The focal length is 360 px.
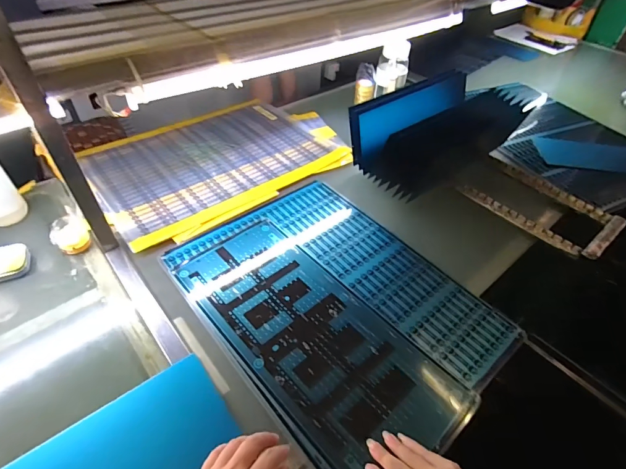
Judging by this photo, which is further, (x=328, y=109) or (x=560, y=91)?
(x=560, y=91)

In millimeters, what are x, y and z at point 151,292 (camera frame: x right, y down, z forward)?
(-277, 99, 624)

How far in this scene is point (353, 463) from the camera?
447 millimetres

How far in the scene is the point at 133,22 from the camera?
2.139 feet

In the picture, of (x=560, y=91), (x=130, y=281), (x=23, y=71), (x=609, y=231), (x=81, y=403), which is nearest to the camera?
(x=23, y=71)

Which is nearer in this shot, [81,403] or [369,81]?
[81,403]

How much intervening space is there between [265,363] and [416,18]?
86.0 cm

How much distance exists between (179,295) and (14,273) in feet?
0.943

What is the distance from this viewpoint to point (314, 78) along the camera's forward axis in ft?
7.123

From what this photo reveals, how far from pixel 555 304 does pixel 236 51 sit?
1.460 meters

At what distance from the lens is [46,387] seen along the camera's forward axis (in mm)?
568

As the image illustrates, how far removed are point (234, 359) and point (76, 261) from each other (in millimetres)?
370

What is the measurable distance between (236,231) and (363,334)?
32.3cm

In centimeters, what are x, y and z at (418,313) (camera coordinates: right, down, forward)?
(17.9, 13.4, 61.8)

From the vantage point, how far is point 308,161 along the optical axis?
2.916 ft

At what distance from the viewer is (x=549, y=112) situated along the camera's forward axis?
1.206 metres

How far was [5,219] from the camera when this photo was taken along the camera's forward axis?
0.696 meters

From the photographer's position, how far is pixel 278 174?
0.852m

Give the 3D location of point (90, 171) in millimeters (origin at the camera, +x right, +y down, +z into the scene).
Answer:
(-504, -142, 823)

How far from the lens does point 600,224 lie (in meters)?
0.754

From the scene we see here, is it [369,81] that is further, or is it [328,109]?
[328,109]

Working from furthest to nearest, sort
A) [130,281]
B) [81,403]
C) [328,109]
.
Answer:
[328,109] > [130,281] > [81,403]

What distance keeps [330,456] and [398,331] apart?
217 mm
